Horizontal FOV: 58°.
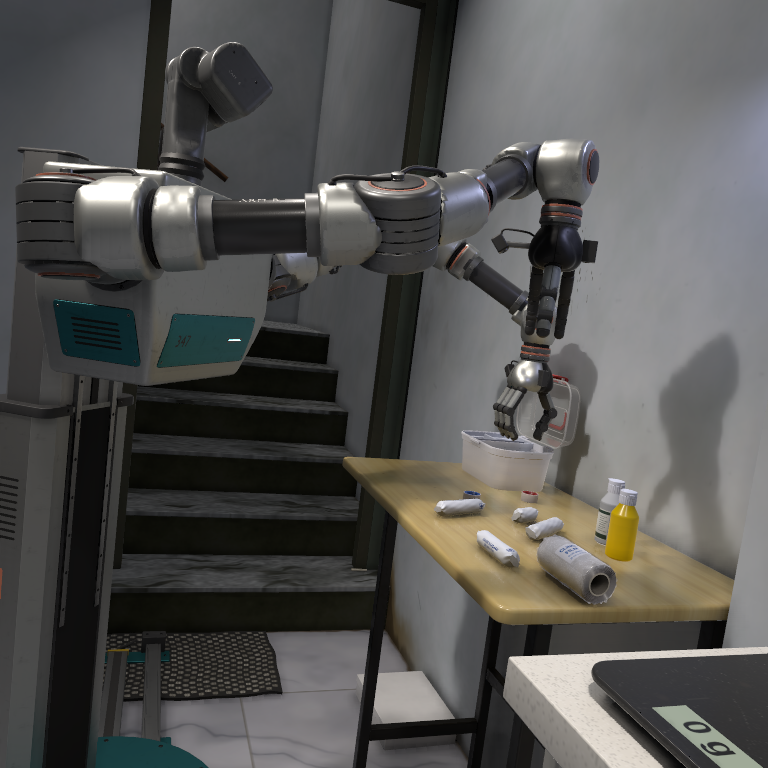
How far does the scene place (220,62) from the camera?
3.137 ft

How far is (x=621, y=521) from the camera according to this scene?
1.08 metres

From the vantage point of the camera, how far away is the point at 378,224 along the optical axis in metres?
0.78

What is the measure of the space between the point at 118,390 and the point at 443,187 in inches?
26.01

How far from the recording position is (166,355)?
3.067 feet

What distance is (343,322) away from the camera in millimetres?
3488

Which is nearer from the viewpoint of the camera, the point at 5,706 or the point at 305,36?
the point at 5,706

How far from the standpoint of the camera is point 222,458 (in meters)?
2.83

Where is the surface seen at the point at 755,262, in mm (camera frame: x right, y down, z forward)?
(578, -189, 1087)

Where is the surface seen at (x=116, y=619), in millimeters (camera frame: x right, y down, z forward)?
(-856, 754, 2237)

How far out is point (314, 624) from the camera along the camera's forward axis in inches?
96.20

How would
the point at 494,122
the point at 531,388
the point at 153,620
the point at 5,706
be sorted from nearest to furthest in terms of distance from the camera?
the point at 5,706
the point at 531,388
the point at 494,122
the point at 153,620

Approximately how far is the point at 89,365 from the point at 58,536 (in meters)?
0.30

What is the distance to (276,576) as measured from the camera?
246.8cm

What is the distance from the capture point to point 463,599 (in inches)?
76.69

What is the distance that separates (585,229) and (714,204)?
0.38 m

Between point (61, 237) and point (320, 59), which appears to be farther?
point (320, 59)

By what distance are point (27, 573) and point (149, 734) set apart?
896 mm

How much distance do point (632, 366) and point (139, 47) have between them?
179.7 centimetres

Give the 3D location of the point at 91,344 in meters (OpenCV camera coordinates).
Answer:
(-0.384, -0.052, 0.917)

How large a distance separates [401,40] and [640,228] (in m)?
2.03

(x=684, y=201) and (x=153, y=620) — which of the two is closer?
(x=684, y=201)

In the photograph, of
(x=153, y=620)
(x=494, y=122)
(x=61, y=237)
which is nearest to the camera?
(x=61, y=237)
